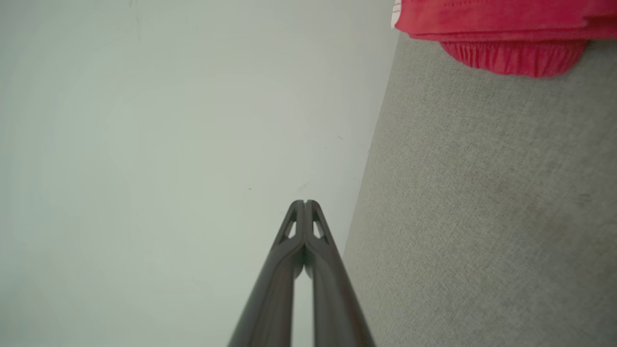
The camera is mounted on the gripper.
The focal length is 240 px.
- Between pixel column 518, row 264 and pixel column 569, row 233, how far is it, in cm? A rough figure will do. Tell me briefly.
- The vector from pixel column 569, row 233 to pixel column 518, row 264 has a length of 3cm.
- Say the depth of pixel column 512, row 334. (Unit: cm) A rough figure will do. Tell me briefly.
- Pixel column 512, row 334 has a depth from the camera of 14cm.
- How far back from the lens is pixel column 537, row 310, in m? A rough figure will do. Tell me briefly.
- The estimated depth of pixel column 537, row 310 from the camera is 0.12m.
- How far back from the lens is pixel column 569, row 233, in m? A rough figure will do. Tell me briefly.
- Pixel column 569, row 233 is at a depth of 0.11m.
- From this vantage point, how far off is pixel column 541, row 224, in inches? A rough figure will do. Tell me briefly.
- In camera coordinates, pixel column 541, row 224 has a depth of 5in.
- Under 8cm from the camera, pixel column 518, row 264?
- Nope.
